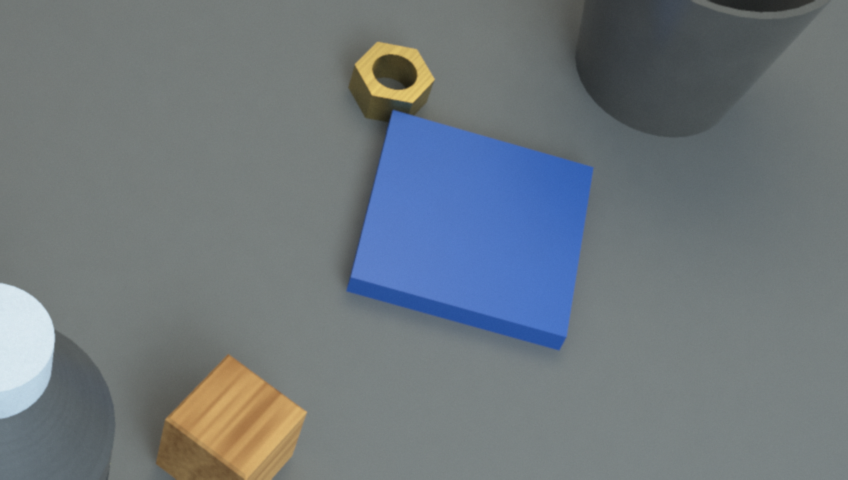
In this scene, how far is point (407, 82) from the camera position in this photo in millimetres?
671

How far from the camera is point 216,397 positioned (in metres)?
0.548

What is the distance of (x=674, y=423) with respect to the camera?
2.019 ft

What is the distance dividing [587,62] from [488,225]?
0.087 m

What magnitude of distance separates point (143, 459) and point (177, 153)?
0.395 ft

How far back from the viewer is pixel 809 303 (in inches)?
25.89

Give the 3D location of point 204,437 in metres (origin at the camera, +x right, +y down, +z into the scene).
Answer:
(-0.065, 0.059, 0.539)

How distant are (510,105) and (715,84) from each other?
0.077 m

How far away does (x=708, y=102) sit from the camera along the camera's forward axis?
26.23 inches

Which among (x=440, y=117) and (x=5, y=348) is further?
(x=440, y=117)

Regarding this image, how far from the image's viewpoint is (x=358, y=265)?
613mm

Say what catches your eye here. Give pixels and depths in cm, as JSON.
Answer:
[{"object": "nut", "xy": [394, 68], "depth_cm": 67.0}, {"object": "block", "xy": [230, 428], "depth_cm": 54.3}]

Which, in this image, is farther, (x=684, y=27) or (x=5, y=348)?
(x=684, y=27)

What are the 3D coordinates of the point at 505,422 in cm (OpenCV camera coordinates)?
(2.7, 6.0, 60.1)

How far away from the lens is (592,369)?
0.621 metres

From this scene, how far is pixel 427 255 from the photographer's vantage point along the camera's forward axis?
62.2 cm

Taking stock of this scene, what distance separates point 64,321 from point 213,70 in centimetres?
12.0

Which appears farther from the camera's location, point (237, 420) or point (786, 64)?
point (786, 64)
